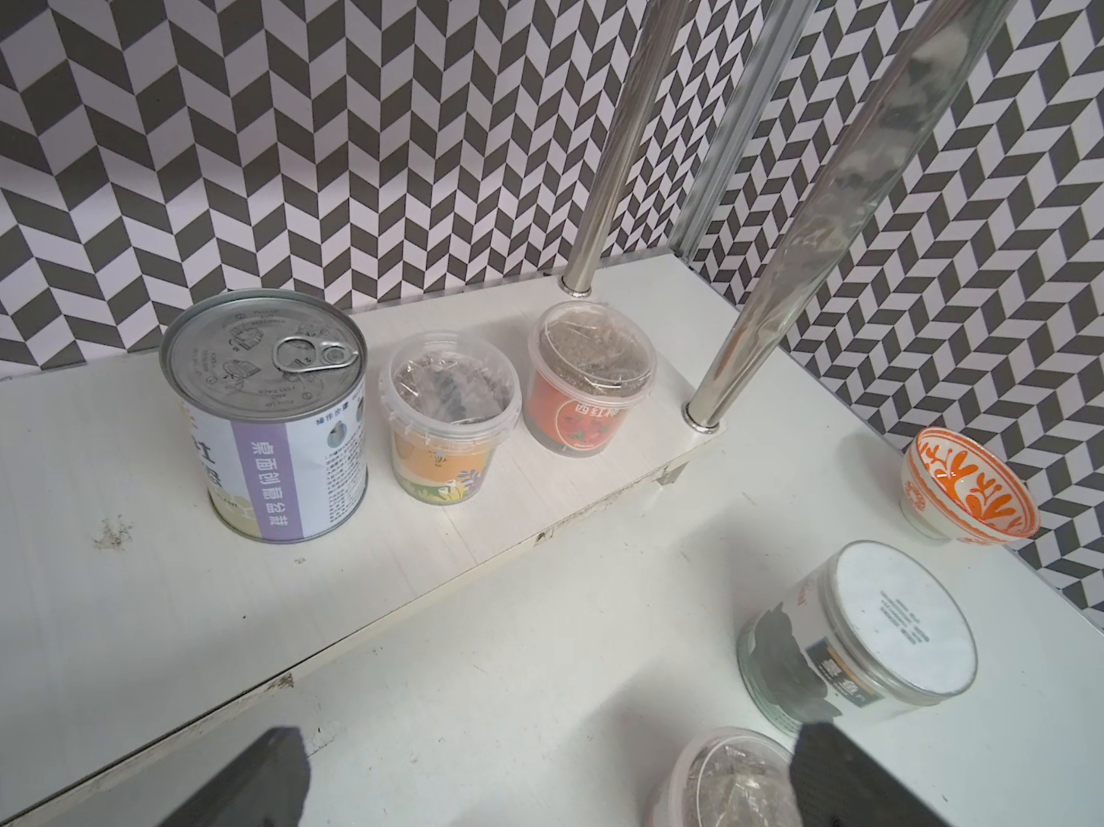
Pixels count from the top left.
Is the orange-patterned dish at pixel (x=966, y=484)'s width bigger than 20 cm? Nope.
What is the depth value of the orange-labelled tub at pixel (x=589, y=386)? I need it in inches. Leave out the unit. 11.4
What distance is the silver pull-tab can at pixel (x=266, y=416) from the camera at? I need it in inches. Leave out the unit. 7.5
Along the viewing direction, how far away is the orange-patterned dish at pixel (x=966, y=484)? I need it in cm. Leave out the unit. 48.8
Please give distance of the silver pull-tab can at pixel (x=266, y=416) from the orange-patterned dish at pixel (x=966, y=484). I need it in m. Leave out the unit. 0.597
